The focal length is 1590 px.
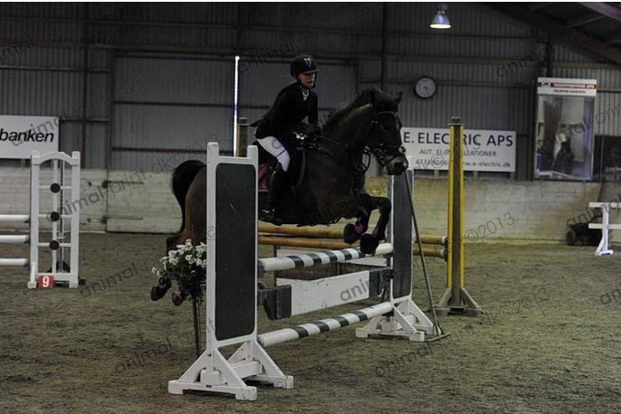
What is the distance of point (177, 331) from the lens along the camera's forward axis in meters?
12.0

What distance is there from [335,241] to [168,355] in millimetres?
5594

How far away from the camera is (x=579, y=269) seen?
22.7m

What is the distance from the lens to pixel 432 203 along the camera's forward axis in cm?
3266

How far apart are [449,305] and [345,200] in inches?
153

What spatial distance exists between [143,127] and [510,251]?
10.2 meters

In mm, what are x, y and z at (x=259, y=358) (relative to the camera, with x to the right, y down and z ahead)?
(-278, 825, 8687)

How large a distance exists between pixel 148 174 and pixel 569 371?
23.8 metres

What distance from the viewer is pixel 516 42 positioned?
120ft

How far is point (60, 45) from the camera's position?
1379 inches

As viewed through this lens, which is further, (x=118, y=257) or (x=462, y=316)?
(x=118, y=257)

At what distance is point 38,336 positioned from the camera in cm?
1120

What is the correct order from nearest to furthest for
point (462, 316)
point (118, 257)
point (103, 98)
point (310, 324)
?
point (310, 324) → point (462, 316) → point (118, 257) → point (103, 98)

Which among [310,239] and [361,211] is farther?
[310,239]

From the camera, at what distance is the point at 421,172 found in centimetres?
3566

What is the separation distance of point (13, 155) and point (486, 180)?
33.2ft

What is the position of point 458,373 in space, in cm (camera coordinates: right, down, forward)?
(88, 98, 939)

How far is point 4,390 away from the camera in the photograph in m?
8.07

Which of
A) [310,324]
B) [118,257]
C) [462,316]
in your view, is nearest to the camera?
[310,324]

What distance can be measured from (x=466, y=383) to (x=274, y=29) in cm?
2761

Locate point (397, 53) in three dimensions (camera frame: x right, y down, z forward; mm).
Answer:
(1982, -3482, 36250)

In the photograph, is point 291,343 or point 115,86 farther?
point 115,86

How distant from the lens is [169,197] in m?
32.7
